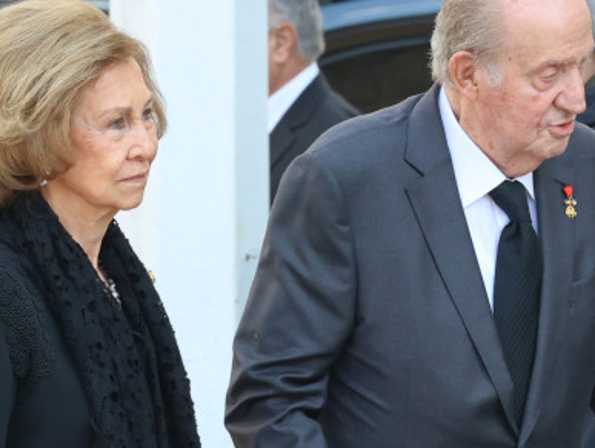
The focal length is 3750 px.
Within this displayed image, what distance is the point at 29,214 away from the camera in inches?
253

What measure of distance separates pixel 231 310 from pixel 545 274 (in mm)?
1774

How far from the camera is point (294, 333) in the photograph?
679 cm

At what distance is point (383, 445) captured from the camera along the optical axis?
6.82 meters

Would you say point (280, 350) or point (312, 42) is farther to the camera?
point (312, 42)

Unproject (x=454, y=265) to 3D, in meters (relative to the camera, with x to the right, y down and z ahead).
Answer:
(0.29, 0.08, 6.84)

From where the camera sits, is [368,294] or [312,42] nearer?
[368,294]

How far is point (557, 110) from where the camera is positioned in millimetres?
6831

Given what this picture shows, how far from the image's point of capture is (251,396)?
6.85 m

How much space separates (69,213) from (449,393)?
0.76 meters

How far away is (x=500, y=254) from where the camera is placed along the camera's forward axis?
6967 mm

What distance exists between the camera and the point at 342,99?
10555 millimetres

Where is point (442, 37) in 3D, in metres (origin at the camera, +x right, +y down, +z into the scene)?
(0.27, -0.35, 7.08)

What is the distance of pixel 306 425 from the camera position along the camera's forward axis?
6710mm

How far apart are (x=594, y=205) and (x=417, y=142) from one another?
420 millimetres

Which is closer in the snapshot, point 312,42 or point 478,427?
point 478,427

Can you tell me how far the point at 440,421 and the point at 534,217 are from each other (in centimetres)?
57

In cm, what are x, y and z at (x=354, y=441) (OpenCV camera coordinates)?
(10, 40, 688)

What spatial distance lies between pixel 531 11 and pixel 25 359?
126cm

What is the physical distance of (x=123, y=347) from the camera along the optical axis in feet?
21.4

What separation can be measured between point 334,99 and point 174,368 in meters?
3.61
